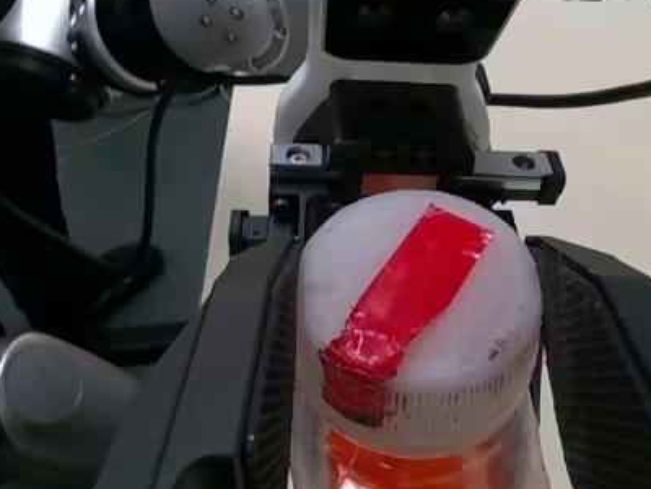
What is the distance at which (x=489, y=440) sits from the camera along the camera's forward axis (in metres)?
0.100

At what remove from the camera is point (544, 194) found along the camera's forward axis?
0.157m

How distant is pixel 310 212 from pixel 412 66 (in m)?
0.044

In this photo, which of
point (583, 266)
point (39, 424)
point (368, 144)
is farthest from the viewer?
point (39, 424)

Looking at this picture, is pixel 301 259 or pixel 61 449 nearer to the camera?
pixel 301 259

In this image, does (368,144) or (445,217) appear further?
(368,144)

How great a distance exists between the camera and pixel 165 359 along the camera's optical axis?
70 millimetres

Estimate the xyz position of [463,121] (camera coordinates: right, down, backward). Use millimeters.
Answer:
(34, -30, -155)

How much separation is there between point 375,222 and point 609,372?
0.041 metres

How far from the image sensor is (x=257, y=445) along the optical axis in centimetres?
6.3

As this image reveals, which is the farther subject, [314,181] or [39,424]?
[39,424]

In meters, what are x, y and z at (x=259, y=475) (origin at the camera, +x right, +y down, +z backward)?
(-0.006, 0.022, -0.064)

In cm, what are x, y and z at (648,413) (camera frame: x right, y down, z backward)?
(3.2, 1.6, -6.3)

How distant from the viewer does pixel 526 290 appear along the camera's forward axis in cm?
9.2

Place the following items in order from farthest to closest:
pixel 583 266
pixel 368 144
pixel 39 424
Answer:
pixel 39 424 > pixel 368 144 > pixel 583 266

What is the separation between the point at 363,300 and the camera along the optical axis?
9.2cm

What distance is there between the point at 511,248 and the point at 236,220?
93 mm

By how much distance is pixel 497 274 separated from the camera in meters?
0.092

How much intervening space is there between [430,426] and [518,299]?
0.071 feet

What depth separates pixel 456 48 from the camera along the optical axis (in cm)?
14.4

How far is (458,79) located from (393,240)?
0.075m

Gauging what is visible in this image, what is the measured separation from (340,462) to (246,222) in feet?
0.265

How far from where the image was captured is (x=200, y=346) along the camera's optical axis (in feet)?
0.233
